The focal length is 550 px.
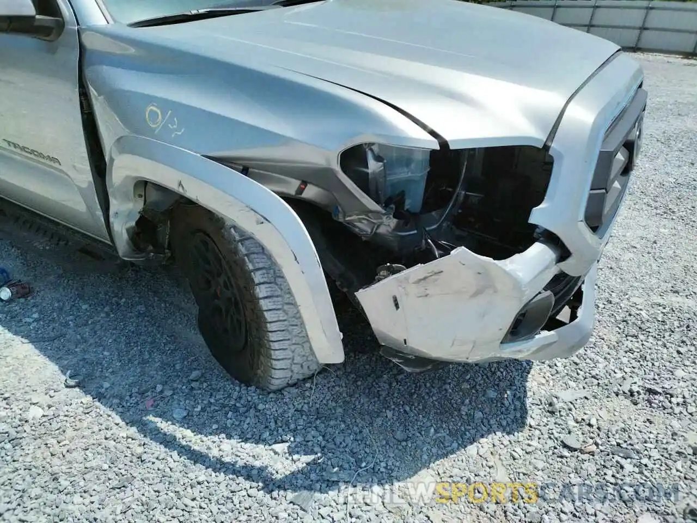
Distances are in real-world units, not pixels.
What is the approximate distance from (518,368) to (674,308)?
3.22 ft

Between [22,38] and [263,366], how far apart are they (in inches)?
68.7

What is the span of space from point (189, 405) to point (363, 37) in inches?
62.8

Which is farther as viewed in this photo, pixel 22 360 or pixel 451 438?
pixel 22 360

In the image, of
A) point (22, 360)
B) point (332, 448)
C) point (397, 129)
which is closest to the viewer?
point (397, 129)

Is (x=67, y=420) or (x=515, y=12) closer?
(x=67, y=420)

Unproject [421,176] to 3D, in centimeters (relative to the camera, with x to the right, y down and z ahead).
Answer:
(24, -28, 181)

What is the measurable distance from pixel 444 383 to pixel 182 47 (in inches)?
65.4

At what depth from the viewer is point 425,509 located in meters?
1.78

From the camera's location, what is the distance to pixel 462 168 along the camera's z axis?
200 centimetres

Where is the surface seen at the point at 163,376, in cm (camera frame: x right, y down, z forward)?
(-80, 49, 236)

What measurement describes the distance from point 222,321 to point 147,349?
489 millimetres

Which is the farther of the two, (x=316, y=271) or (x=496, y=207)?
(x=496, y=207)

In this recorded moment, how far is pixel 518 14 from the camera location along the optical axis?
277 centimetres

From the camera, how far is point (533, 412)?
2158 mm

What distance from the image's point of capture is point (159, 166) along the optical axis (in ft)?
6.38

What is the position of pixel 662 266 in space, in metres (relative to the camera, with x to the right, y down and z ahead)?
(1.80, 0.03, 3.14)

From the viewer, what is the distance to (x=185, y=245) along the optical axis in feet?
7.39

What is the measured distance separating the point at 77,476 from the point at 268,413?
691 millimetres

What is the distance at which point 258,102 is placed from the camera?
1786 millimetres

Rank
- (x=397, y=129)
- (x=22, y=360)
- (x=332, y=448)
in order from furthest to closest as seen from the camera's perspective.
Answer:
(x=22, y=360) → (x=332, y=448) → (x=397, y=129)

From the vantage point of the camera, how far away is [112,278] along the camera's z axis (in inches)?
119

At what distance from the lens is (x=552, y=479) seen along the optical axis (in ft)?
6.16
